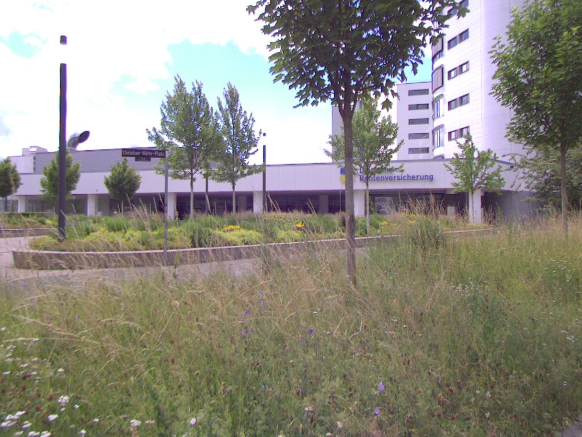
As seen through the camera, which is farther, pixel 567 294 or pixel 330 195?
pixel 330 195

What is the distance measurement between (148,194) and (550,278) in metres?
52.7

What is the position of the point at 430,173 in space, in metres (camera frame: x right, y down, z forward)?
(11.96, -3.71, 41.58)

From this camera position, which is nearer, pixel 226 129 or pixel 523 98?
pixel 523 98

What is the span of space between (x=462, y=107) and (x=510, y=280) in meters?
48.5

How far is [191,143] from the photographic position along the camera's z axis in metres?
20.4

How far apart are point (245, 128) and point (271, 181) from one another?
22451mm

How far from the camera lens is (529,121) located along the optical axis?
12401 millimetres

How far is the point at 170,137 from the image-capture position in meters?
20.2

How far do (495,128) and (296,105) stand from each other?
149ft

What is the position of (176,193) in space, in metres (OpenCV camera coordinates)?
(-12.20, -2.57, 49.71)

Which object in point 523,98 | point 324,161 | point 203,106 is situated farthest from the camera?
point 324,161

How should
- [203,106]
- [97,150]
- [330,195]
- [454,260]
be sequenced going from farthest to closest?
[97,150] > [330,195] > [203,106] > [454,260]

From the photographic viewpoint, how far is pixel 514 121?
40.9ft

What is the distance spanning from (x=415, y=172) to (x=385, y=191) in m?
7.87

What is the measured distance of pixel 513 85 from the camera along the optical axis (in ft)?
39.9

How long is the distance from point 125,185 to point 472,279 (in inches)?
1487

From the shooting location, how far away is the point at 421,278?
6488 mm

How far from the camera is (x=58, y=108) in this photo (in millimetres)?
13012

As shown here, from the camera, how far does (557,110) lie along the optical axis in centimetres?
1133

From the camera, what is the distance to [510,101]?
42.1 ft

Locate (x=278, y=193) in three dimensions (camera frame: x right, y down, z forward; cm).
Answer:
(-145, -271, 5347)

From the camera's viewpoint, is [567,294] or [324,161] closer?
[567,294]
